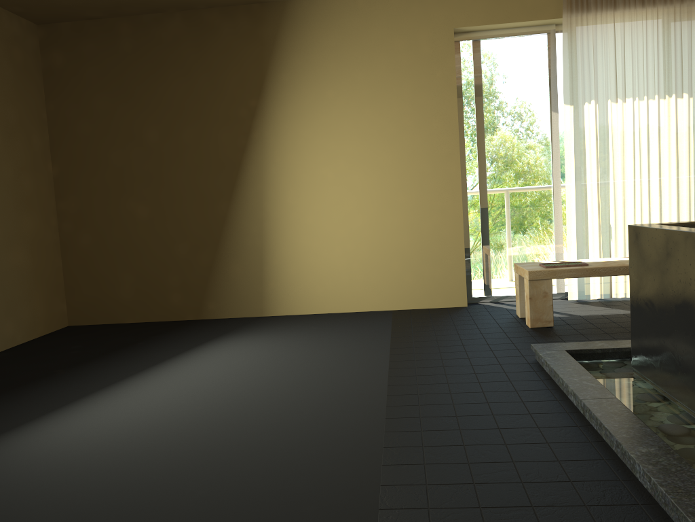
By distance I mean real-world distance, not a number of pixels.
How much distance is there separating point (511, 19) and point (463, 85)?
24.9 inches

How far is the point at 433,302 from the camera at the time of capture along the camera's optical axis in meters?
5.15

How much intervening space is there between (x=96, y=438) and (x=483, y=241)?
11.8ft

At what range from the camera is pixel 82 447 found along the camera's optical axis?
2.51 meters

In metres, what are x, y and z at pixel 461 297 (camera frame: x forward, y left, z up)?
(5.12, -0.97, -0.39)

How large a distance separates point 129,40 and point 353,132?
210 centimetres

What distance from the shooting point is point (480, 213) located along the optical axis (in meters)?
5.22

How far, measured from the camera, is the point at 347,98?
5066 mm

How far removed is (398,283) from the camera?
5.16 meters

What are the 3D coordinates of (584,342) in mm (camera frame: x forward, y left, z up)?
(3376, -1331, -506)

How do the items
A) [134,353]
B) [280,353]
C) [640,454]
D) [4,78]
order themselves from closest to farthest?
[640,454] → [280,353] → [134,353] → [4,78]

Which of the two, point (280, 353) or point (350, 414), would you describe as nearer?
point (350, 414)

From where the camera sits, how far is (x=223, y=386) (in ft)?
10.7

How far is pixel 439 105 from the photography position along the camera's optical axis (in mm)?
5005

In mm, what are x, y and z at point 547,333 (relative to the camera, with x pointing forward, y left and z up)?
(3982, -1322, -539)

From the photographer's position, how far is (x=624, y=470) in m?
2.00

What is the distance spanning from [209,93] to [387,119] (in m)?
1.54

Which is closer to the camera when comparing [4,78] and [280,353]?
[280,353]

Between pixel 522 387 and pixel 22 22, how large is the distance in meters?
4.89

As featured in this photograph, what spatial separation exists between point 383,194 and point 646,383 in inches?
109

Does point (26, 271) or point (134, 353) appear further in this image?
point (26, 271)

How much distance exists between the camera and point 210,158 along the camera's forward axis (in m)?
5.21

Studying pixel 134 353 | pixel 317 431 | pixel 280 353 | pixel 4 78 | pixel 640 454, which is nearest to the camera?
pixel 640 454
